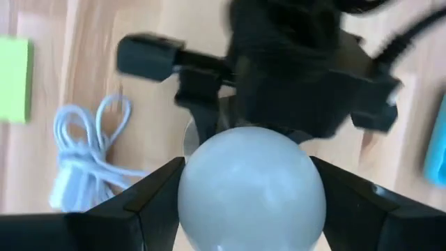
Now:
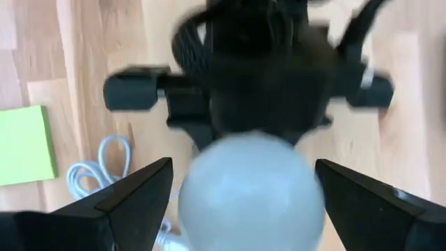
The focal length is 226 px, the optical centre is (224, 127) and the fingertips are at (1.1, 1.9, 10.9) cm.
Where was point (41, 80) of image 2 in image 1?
[35, 13]
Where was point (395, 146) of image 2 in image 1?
[370, 173]
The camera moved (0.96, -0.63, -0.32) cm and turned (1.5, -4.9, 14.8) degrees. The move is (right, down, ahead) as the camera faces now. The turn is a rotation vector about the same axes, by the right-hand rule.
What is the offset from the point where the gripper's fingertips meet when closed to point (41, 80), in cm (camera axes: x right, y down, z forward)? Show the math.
Match in image 1: (35, 13)
Lens distortion: small
Corrected for the turn = (35, 13) rotated by (-1.5, 4.9, -14.8) degrees = (47, 73)
Disparity in y = 73 − 80 = -7 px, too small to triangulate
Depth by eye ≈ 23.0 cm
Right of the camera ≈ -18.9 cm
Down from the camera ≈ -4.8 cm
From the fingertips = (right, down, depth) − fingertips = (-18.9, -4.8, 23.0) − (1.1, 1.9, 10.9) = (-20.0, -6.7, 12.1) cm
Between the fingers? no
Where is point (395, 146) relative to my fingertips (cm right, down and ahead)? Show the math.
Match in image 1: (370, 173)
Lens distortion: small
Corrected for the turn = (370, 173) rotated by (-1.5, 4.9, -14.8) degrees = (408, 138)
Disparity in x = 408 − 395 = 13 px
Pixels from centre = 408 − 224 = 184 px
Depth = (focal length × move right − pixels from centre × move ahead) / disparity = (226 × 0.96 − 184 × (-0.32)) / 13 = (216.96 − (-58.88)) / 13 = 275.84 / 13 = 21.2 cm
Right of the camera ≈ 16.2 cm
Down from the camera ≈ 1.8 cm
From the fingertips = (right, down, depth) − fingertips = (16.2, 1.8, 21.2) − (1.1, 1.9, 10.9) = (15.1, -0.1, 10.3) cm
Between the fingers? no
